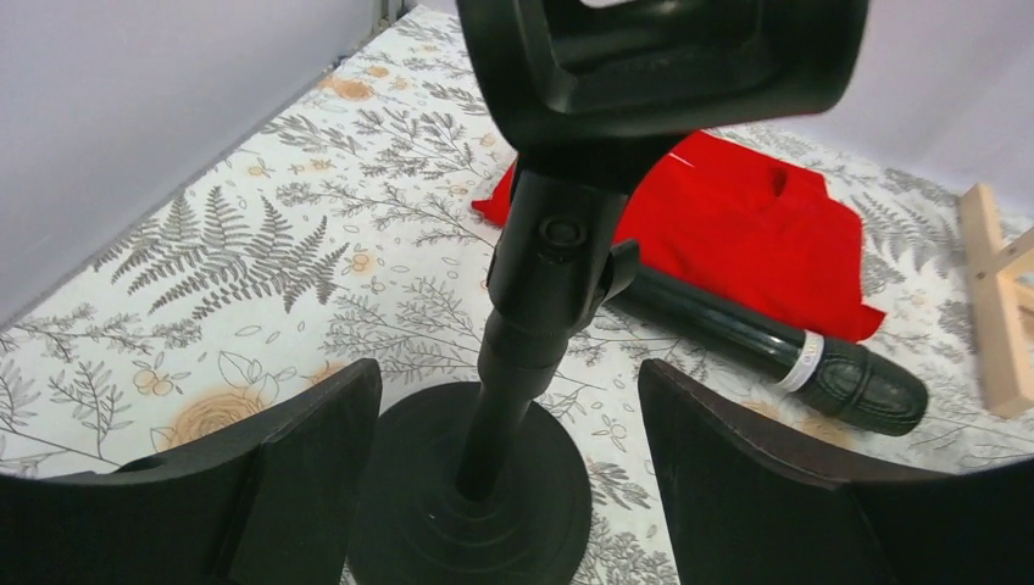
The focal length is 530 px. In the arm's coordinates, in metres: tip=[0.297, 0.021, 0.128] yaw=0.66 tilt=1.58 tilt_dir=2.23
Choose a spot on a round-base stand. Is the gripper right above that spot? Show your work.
Round-base stand: at (432, 539)
Spot straight below the gripper: (483, 451)
Error right in the image ≈ -0.014 m
Error up in the image ≈ -0.020 m
Image right, in the arm's axes = (cos(yaw), sin(yaw)) = (cos(0.66), sin(0.66)) = (0.790, 0.613)
Image up, in the arm's axes = (-sin(yaw), cos(yaw)) = (-0.613, 0.790)
Move = error right × image right + error up × image up = -0.014 × (0.790, 0.613) + (-0.020) × (-0.613, 0.790) = (0.001, -0.024) m
Goal = tip + move = (0.297, 0.021) + (0.001, -0.024) = (0.298, -0.003) m
Distance to move = √(0.001² + (-0.024)²) = 0.024 m
Lined up (within 0.02 m)? 0.024 ≥ 0.02, so no
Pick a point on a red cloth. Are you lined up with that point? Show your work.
Red cloth: at (738, 224)
Spot straight below the gripper: (483, 451)
Error right in the image ≈ 0.177 m
Error up in the image ≈ 0.196 m
Image right, in the arm's axes = (cos(yaw), sin(yaw)) = (cos(0.66), sin(0.66)) = (0.790, 0.613)
Image up, in the arm's axes = (-sin(yaw), cos(yaw)) = (-0.613, 0.790)
Move = error right × image right + error up × image up = 0.177 × (0.790, 0.613) + 0.196 × (-0.613, 0.790) = (0.020, 0.263) m
Goal = tip + move = (0.297, 0.021) + (0.020, 0.263) = (0.317, 0.284) m
Distance to move = √(0.020² + 0.263²) = 0.264 m
Lined up (within 0.02 m)? 0.264 ≥ 0.02, so no
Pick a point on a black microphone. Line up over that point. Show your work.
Black microphone: at (845, 380)
Spot straight below the gripper: (483, 451)
Error right in the image ≈ 0.198 m
Error up in the image ≈ 0.066 m
Image right, in the arm's axes = (cos(yaw), sin(yaw)) = (cos(0.66), sin(0.66)) = (0.790, 0.613)
Image up, in the arm's axes = (-sin(yaw), cos(yaw)) = (-0.613, 0.790)
Move = error right × image right + error up × image up = 0.198 × (0.790, 0.613) + 0.066 × (-0.613, 0.790) = (0.116, 0.174) m
Goal = tip + move = (0.297, 0.021) + (0.116, 0.174) = (0.413, 0.195) m
Distance to move = √(0.116² + 0.174²) = 0.209 m
Lined up already (within 0.02 m)? 0.209 ≥ 0.02, so no
